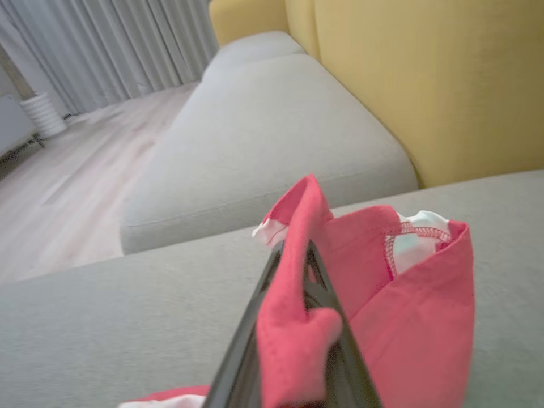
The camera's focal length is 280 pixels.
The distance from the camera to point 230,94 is 90.1cm.
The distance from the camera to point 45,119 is 264.3cm.
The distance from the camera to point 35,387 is 23.0cm.
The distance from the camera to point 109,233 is 113.3cm.
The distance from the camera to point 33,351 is 26.4cm.
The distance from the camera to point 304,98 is 73.0cm.
